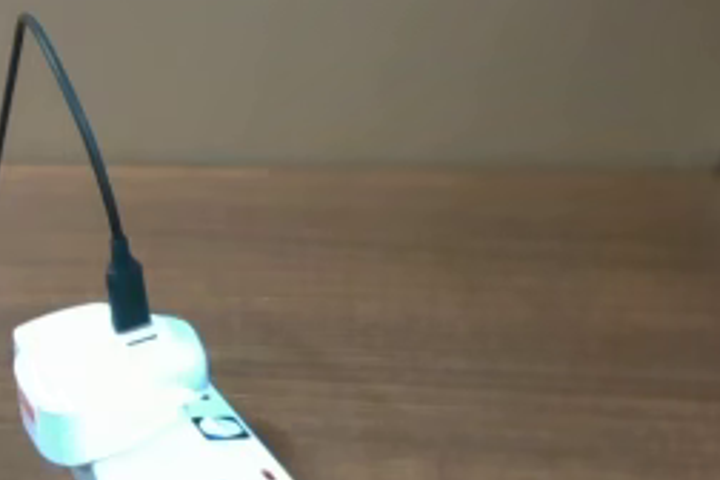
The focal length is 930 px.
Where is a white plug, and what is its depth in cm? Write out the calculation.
Position in the image: (107, 381)
Edges: (20, 404), (202, 344)
Size in the image = √((202 - 20)² + (404 - 344)²) = 192 px
Real size ≈ 6.9 cm
Depth = focal length · real size / size in the image = 930 · 6.9 / 192 = 33.4 cm
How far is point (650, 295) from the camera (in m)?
0.489
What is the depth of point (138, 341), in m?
0.347
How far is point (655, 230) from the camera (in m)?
0.557
